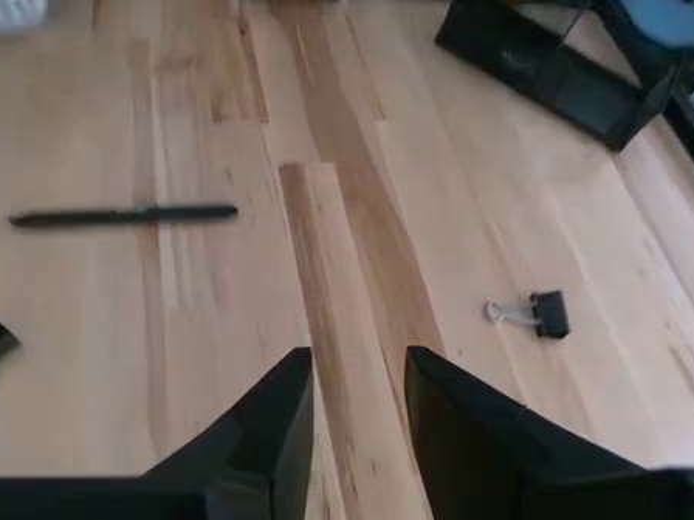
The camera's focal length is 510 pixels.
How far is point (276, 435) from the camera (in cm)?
6.7
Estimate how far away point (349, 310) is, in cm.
32.9
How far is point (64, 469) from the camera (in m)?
0.254
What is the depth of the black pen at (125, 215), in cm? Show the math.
Physical size ≈ 14.0 cm
Edge pixels: (10, 220), (237, 211)
Size in the image = √((237 − 10)² + (220 − 211)²) = 227 px
Depth = focal length × physical size ÷ size in the image = 510 × 14.0 ÷ 227 = 31.5 cm
